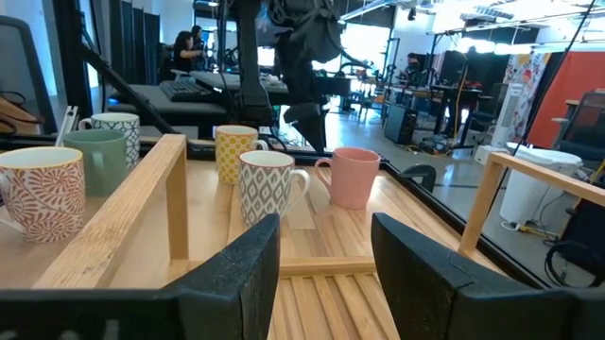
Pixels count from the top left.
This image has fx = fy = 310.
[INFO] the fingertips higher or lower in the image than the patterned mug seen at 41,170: lower
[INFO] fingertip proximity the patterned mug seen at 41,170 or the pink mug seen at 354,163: patterned mug
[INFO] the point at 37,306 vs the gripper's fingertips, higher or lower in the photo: lower
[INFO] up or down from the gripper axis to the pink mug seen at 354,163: down
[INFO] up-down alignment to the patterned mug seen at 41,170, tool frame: 64 mm down
